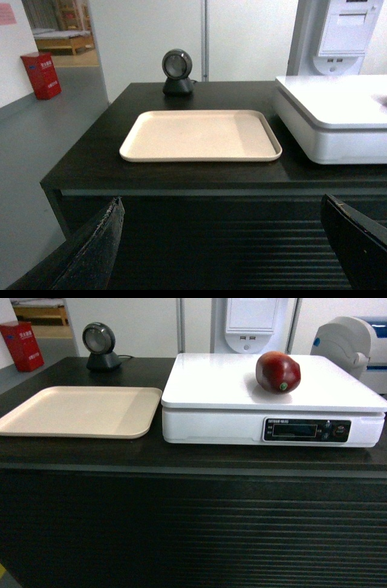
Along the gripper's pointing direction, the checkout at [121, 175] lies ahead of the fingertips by 26.3 centimetres.
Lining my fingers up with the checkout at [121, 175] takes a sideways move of 14.1 centimetres to the left.
